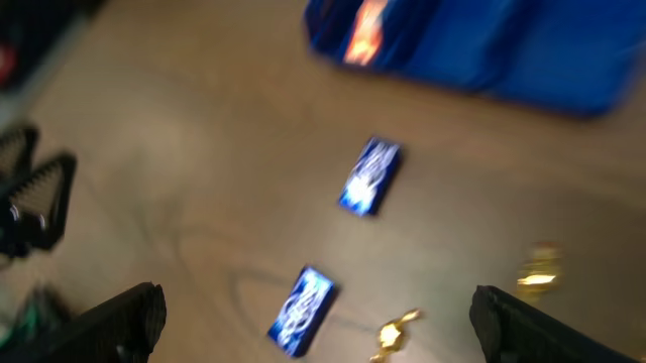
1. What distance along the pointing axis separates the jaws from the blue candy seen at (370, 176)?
21.9 cm or so.
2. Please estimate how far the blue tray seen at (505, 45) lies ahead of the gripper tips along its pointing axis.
The blue tray seen at (505, 45) is 26.1 cm ahead.
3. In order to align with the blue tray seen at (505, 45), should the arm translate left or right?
Right, judging by the image.
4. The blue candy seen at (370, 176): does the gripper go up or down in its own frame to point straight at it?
In gripper coordinates, the vertical direction toward the blue candy seen at (370, 176) is down.
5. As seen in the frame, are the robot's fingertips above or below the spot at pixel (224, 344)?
In the frame, the robot's fingertips are above the spot at pixel (224, 344).
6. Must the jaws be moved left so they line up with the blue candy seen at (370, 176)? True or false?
False
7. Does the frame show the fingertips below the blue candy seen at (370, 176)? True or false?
True.
